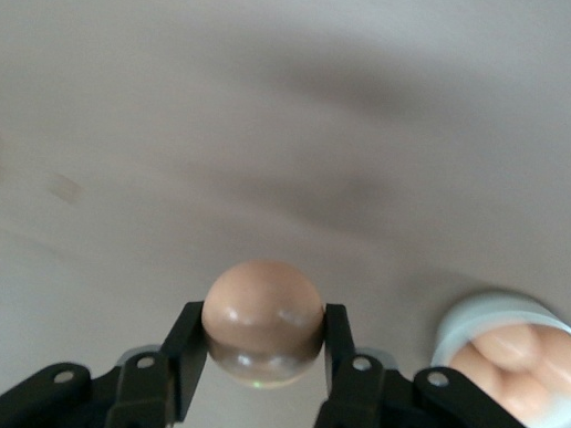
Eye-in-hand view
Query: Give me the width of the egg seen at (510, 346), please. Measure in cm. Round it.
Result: Probably around 4cm.
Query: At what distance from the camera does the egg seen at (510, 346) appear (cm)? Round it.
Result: Roughly 31cm from the viewpoint.
